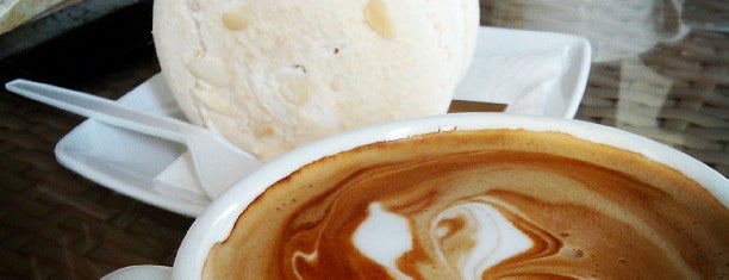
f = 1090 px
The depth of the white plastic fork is thirty-four centimetres.
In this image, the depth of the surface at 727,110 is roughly thirty-seven centimetres.
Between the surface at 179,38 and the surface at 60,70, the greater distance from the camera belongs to the surface at 60,70.
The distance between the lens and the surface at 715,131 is thirty-six centimetres.
